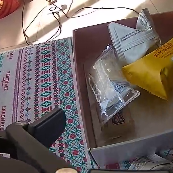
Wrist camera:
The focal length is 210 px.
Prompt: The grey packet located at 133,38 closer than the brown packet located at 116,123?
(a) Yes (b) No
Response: (b) No

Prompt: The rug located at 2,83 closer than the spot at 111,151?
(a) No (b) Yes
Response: (a) No

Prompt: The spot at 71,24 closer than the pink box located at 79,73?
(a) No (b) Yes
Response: (a) No

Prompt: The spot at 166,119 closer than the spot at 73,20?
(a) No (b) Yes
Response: (b) Yes

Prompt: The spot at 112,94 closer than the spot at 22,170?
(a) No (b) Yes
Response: (a) No

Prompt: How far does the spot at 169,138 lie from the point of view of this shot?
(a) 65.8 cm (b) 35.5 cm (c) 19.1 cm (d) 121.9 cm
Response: (c) 19.1 cm

